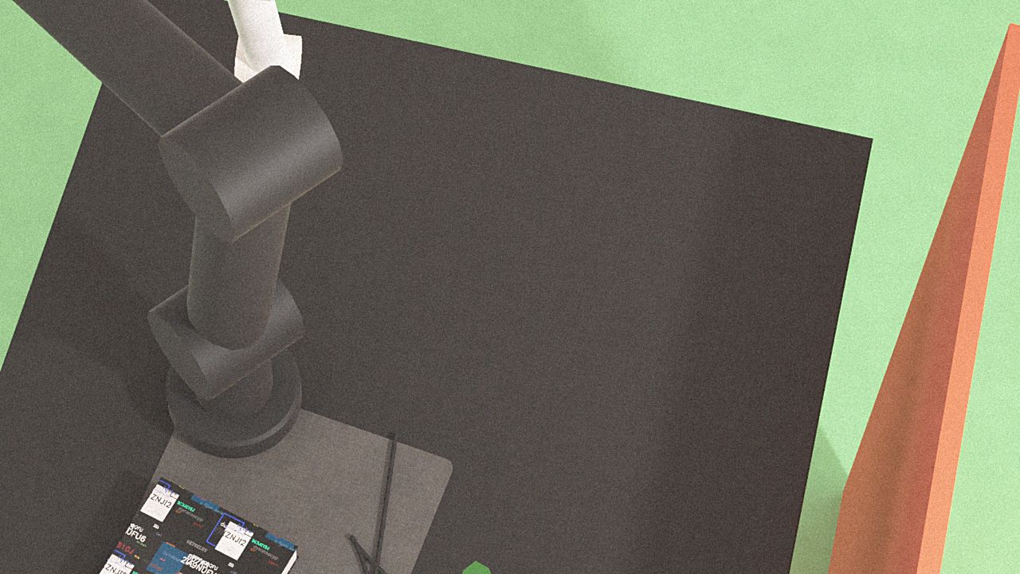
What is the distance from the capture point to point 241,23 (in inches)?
100.00

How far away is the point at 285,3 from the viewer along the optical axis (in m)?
4.037

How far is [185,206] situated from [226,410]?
26.9cm

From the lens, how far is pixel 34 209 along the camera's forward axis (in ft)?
12.664

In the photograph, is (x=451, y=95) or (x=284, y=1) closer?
(x=451, y=95)

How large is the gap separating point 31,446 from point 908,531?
0.856 meters

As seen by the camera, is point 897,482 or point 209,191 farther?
point 897,482

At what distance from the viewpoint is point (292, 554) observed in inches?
104.05

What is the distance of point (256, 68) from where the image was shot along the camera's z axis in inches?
105.51

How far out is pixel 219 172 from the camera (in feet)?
7.090

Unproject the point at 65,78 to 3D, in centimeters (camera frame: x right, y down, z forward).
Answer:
(-63.7, -29.9, 396.2)

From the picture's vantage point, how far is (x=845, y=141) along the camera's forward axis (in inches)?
114.80

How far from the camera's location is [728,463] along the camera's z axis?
2735mm

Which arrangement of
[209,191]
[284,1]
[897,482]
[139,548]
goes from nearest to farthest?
[209,191] < [139,548] < [897,482] < [284,1]

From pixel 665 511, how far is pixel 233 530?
0.423m

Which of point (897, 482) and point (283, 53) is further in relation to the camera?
point (897, 482)

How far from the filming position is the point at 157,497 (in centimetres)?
266.5

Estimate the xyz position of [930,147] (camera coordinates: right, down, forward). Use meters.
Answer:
(0.603, -0.199, 3.963)

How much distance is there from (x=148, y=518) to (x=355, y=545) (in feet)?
0.659

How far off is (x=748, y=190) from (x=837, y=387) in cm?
94.6

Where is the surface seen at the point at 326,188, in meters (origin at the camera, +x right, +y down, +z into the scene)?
(-0.191, -0.102, 2.865)

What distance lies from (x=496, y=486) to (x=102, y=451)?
15.30 inches

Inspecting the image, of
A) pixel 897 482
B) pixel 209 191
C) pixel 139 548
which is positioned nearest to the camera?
pixel 209 191
